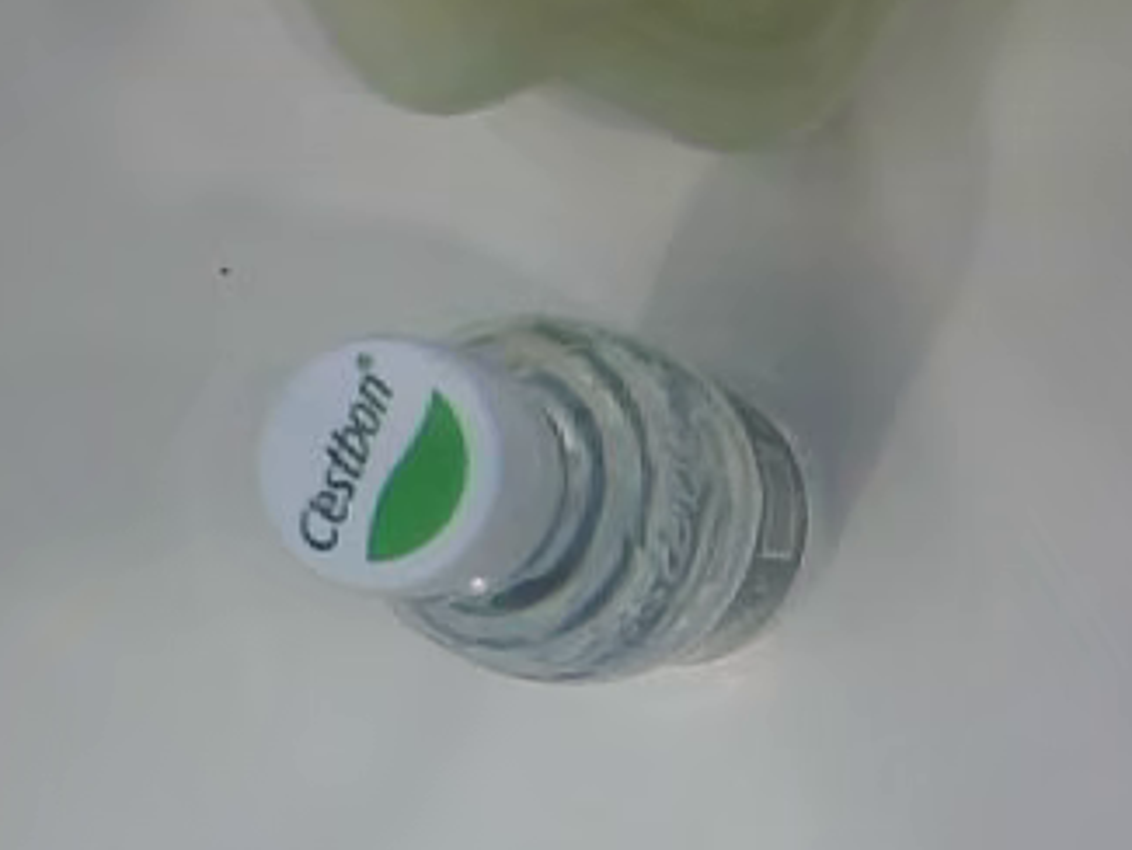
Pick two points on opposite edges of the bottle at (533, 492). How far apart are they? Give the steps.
Physical span ~ 5.5 cm
Edges: (456, 648), (614, 333)
Apparent span = sqrt((614 - 456)**2 + (648 - 333)**2) = 352 px
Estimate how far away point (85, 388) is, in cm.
40.8
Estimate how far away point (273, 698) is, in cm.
39.9
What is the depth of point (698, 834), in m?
0.381
